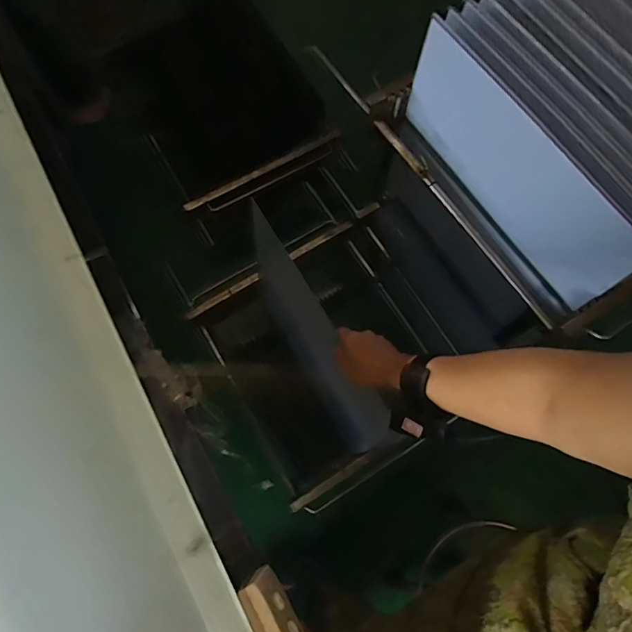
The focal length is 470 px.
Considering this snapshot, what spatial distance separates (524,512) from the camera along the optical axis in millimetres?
952

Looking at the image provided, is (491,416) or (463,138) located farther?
(463,138)

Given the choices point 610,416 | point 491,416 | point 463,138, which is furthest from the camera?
point 463,138

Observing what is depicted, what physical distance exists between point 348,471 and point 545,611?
481 millimetres

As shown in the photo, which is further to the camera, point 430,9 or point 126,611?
point 430,9

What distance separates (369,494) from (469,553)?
9.59 inches

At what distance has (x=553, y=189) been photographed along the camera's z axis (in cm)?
60.8

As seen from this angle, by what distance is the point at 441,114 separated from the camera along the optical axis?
69.7 centimetres

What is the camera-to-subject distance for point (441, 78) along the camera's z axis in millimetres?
658

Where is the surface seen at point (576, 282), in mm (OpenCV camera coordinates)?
(360, -44, 645)

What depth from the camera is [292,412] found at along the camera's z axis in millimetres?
937

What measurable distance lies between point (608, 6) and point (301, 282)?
56.7 centimetres

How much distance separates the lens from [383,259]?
3.419ft

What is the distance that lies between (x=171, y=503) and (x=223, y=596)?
0.08m

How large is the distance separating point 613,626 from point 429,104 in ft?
2.17

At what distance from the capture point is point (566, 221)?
0.62 m

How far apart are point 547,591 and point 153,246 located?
36.27 inches

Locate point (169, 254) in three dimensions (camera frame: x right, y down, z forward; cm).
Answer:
(-32.3, -13.1, 103.9)

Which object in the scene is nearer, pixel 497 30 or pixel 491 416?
pixel 491 416

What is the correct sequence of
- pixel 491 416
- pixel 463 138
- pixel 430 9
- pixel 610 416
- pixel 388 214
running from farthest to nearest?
pixel 388 214
pixel 463 138
pixel 430 9
pixel 491 416
pixel 610 416

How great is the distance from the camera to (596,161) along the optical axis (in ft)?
1.80

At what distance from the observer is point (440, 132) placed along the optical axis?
0.72 m

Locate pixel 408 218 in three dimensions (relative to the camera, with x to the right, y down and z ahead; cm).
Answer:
(18.3, -18.9, 93.3)
